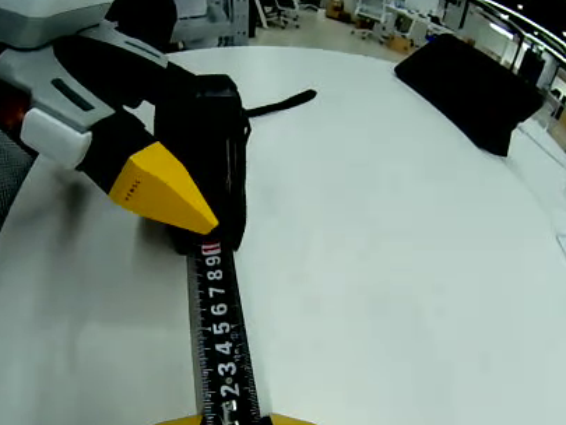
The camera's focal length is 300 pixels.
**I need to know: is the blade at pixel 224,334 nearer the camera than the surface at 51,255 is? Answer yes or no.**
Yes.

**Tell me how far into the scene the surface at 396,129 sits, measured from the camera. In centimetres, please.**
About 29.4 centimetres.

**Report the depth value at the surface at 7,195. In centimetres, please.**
About 19.7 centimetres.

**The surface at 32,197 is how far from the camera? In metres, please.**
About 0.192 metres.

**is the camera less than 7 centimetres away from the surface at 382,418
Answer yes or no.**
No.

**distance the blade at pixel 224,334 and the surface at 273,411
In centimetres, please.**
About 4.5 centimetres.

